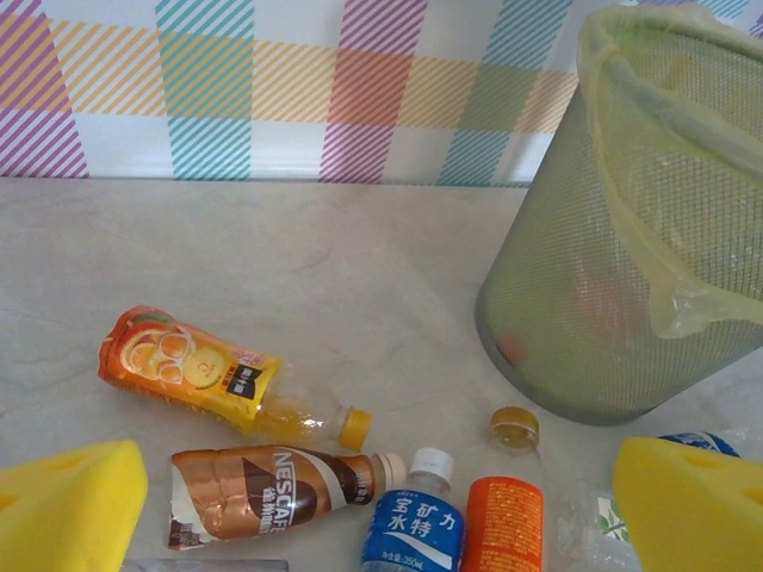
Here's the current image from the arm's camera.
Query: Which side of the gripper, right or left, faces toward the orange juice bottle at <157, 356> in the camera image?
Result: left
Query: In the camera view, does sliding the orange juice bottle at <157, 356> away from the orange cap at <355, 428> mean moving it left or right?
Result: left
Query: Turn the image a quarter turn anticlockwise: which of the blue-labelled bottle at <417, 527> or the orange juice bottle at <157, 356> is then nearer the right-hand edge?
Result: the blue-labelled bottle
